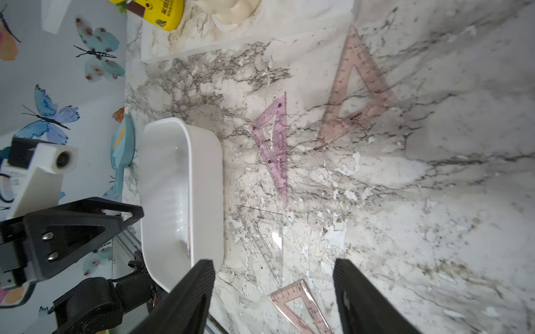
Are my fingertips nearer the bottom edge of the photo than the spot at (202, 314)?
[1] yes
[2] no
[2] no
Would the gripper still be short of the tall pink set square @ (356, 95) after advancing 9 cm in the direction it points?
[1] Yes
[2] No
[1] Yes
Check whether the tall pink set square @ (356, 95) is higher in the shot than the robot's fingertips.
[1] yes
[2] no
[1] yes
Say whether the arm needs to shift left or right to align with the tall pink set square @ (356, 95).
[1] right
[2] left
[1] right
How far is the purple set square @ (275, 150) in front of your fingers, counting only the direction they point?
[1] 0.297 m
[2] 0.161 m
[2] 0.161 m
